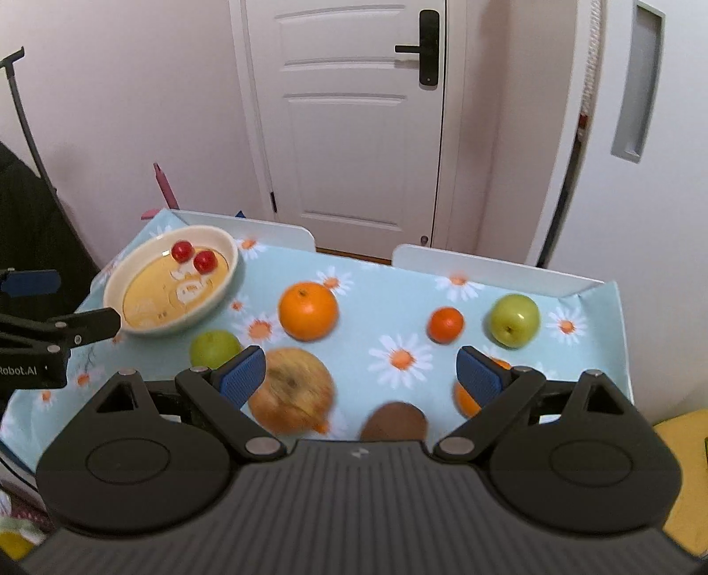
**Question:** Of the two, the spot at pixel (384, 329) and the spot at pixel (307, 435), which one is farther back?
**Answer:** The spot at pixel (384, 329) is deeper.

**Question:** Of the two, the spot at pixel (173, 182) and the spot at pixel (393, 175), which one is farther back?
**Answer:** The spot at pixel (393, 175) is deeper.

**Question:** Of the two, the spot at pixel (547, 386) and the spot at pixel (329, 112), which one is farther back?
**Answer:** The spot at pixel (329, 112) is deeper.

